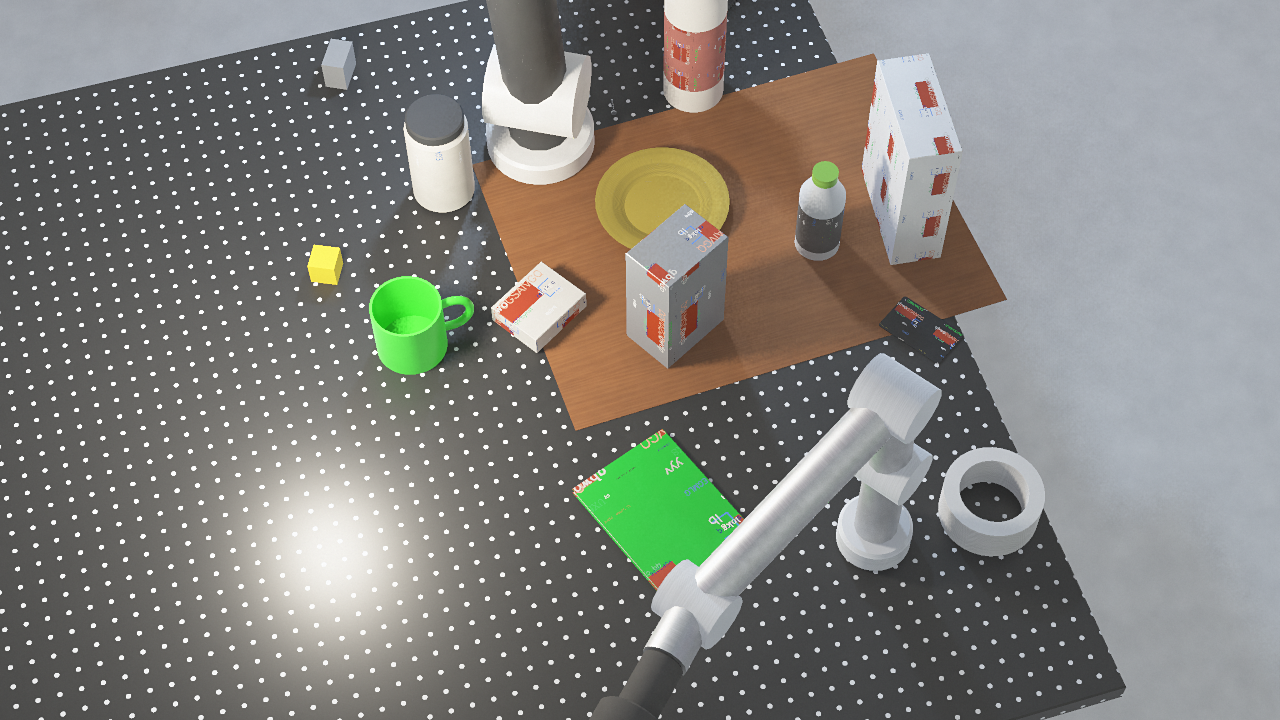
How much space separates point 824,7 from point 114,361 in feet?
5.808

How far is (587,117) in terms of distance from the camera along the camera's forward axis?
2.527m

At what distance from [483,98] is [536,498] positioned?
49.0 cm

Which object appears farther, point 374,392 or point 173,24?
point 173,24

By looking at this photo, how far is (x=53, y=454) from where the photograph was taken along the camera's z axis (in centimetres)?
231.4

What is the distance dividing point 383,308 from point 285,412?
0.164 meters

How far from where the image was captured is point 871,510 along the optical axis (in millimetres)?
2156

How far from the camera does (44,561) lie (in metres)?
2.242

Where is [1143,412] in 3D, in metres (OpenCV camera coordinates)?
(0.803, 0.084, 3.270)

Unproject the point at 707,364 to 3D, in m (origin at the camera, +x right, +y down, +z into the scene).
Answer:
(0.078, 0.005, 2.375)

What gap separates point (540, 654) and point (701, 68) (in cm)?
76.6

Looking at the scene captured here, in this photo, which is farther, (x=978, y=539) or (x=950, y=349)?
(x=950, y=349)

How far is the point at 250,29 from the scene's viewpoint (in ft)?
12.157

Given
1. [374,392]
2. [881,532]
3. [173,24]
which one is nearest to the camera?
[881,532]

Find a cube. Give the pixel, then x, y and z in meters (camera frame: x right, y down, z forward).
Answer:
[325, 264], at (-0.370, -0.112, 2.414)

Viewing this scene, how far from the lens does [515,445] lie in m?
2.319

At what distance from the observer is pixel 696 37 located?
2.456m

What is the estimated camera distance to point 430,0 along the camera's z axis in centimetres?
374.2
